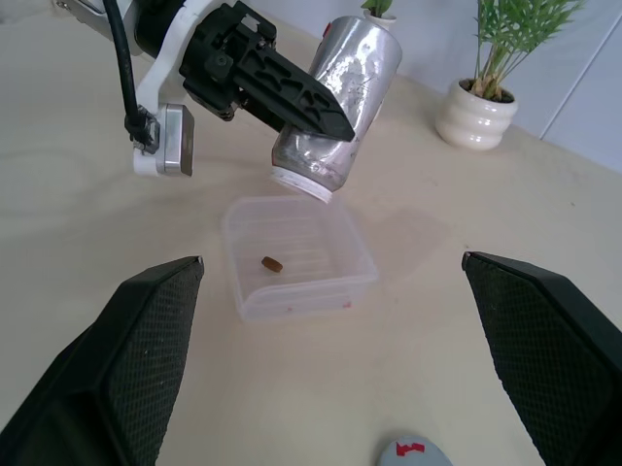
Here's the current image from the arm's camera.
The spot at pixel (215,67) is it farther from camera than the spot at pixel (225,224)? Write 1 for yes and 0 for no.
Answer: 0
Quick one: depth of the spot at pixel (127,74)?
Answer: 17.7 centimetres
Compute the depth difference, the spot at pixel (379,229) minus the spot at pixel (357,34).
Answer: 13.6 centimetres
what is distance between the spot at pixel (225,224) and the spot at pixel (135,357)
Answer: 27.8 centimetres
